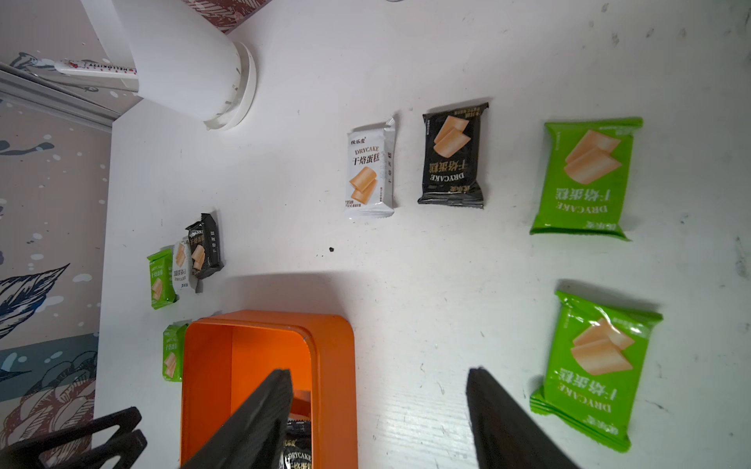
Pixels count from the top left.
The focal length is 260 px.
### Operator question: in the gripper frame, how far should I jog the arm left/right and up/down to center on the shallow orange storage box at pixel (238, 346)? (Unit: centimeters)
Left 17.4 cm; down 17.8 cm.

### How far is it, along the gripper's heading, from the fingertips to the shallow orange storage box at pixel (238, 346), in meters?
About 0.171 m.

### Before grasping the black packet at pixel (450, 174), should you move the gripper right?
Yep.

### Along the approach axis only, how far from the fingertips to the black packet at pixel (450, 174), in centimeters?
About 14.8 cm.

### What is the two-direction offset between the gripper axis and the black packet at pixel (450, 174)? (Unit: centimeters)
Right 5.8 cm; up 3.2 cm.

